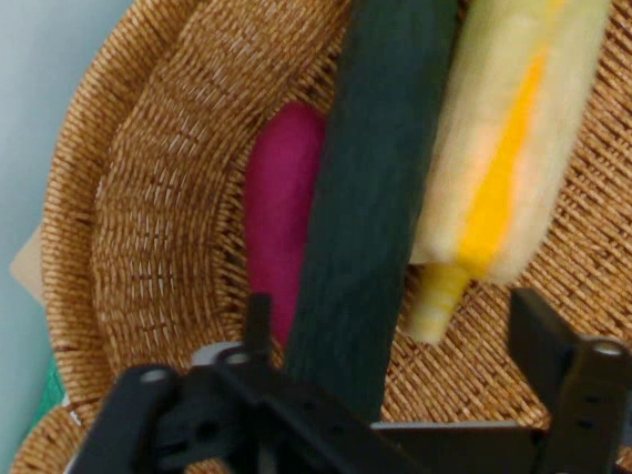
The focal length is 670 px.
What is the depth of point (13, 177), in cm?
44.1
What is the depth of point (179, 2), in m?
0.255
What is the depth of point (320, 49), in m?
0.293
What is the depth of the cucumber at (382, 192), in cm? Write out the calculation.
Real span ≈ 3.5 cm
Edge pixels: (318, 179), (421, 200)
Span in the image = sqrt((421 - 318)^2 + (200 - 179)^2) = 105 px
Distance from the camera = focal length * real span / span in the image = 670 * 3.5 / 105 = 22.3 cm
